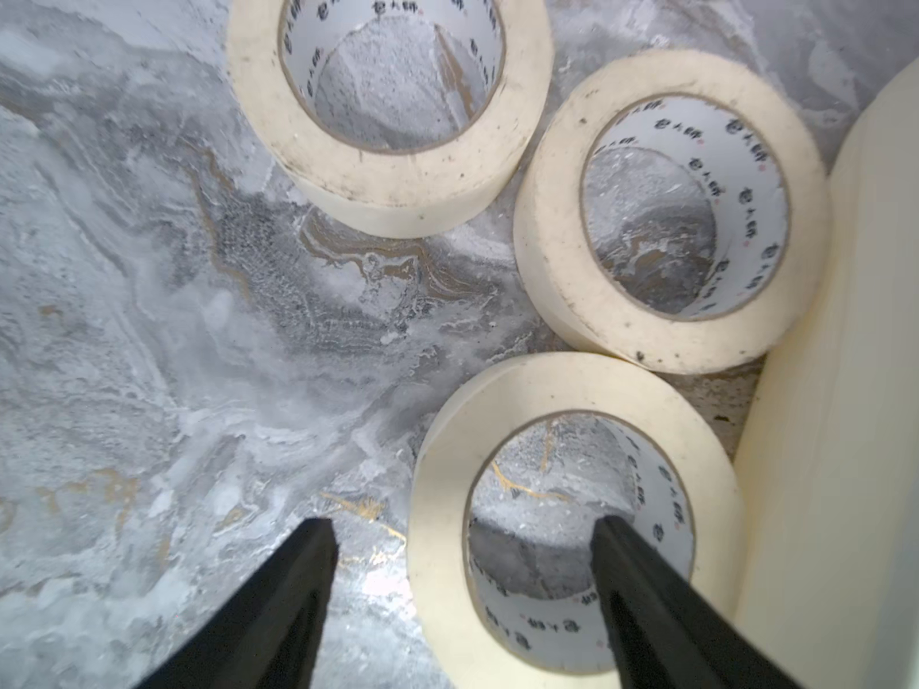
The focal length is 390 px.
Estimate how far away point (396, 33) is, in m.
0.176
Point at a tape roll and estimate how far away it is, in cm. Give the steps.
Position in the image: (680, 104)
Edges: (633, 361), (720, 58)
Size in pixels = √((720 − 633)² + (361 − 58)²) = 315 px
Physical size ≈ 11.3 cm
Distance from the camera = focal length × physical size ÷ size in pixels = 390 × 11.3 ÷ 315 = 14.0 cm
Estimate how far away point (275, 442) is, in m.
0.158
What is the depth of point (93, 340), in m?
0.156
